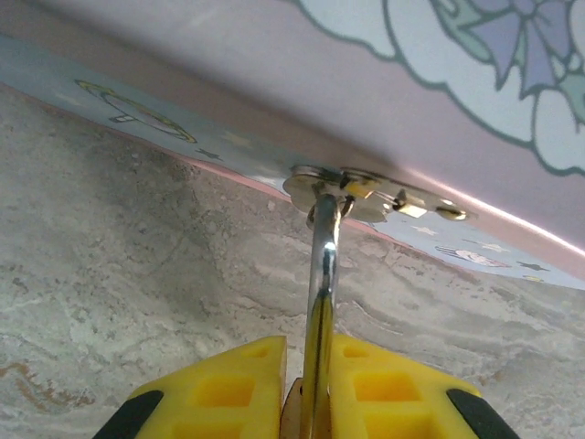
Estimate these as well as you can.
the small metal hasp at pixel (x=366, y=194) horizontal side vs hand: right
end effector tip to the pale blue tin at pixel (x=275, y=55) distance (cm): 7.6
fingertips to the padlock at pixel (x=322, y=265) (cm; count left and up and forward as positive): -0.3, +3.8, -1.7
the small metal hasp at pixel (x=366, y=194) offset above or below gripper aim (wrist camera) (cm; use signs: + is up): +5.0
